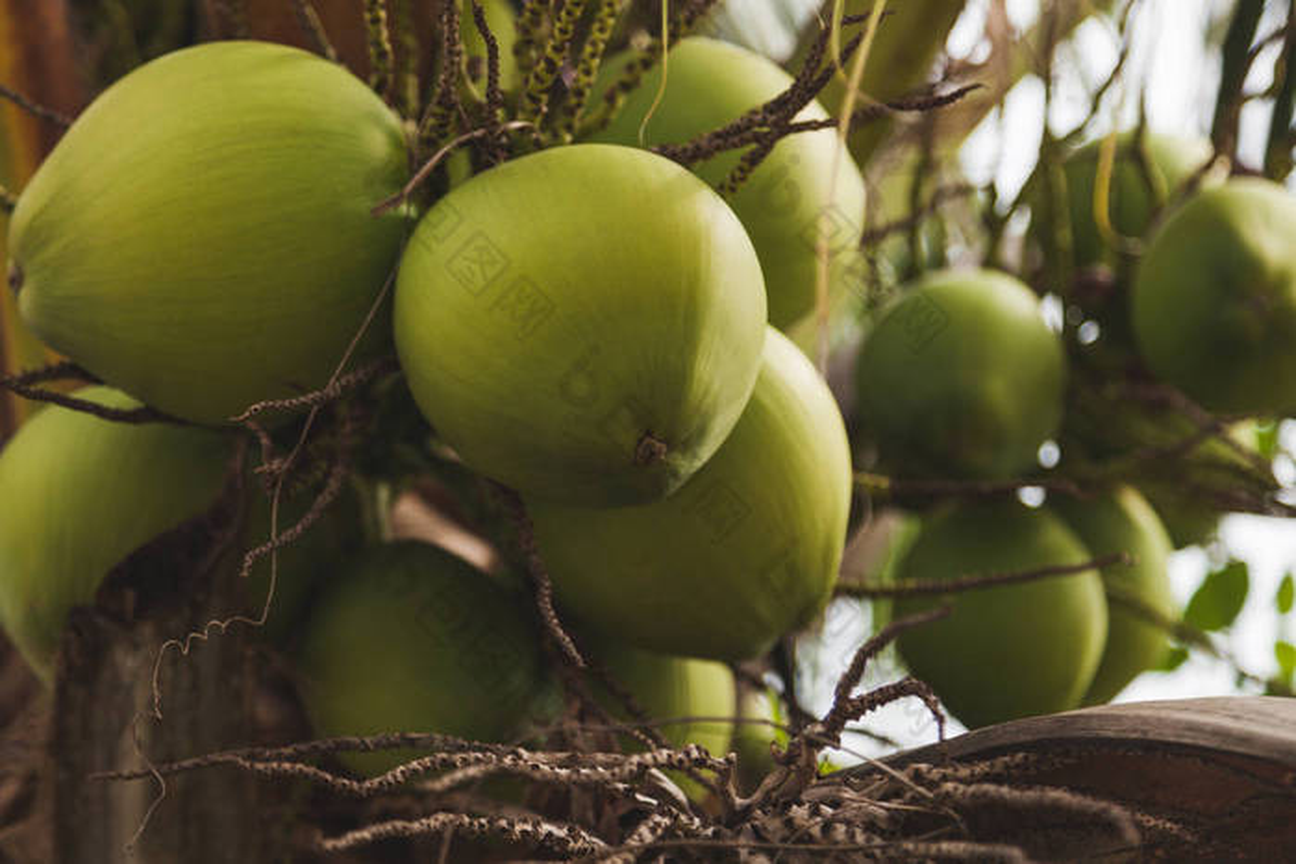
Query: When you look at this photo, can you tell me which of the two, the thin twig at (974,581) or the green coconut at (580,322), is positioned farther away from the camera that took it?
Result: The thin twig
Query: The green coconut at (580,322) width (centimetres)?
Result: Around 17.9cm
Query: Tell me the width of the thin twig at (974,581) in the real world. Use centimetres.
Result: Around 0.9cm
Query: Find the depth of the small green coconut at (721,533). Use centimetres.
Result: Around 107.8cm
